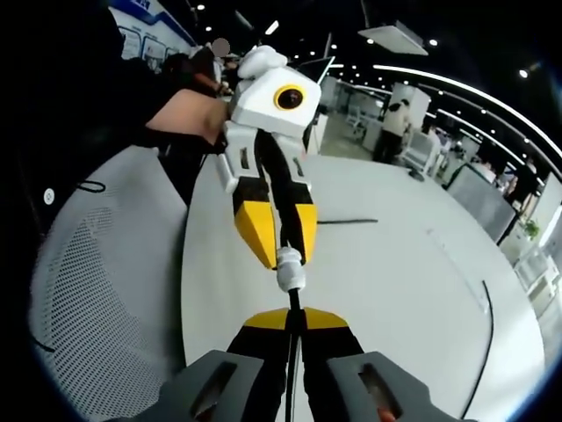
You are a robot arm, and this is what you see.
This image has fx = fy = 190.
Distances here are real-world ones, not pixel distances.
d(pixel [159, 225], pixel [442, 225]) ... 0.75 meters
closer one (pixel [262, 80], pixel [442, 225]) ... pixel [262, 80]
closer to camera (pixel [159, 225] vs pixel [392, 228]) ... pixel [159, 225]
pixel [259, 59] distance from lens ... 0.13 meters
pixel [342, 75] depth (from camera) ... 4.02 meters
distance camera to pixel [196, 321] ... 0.19 meters
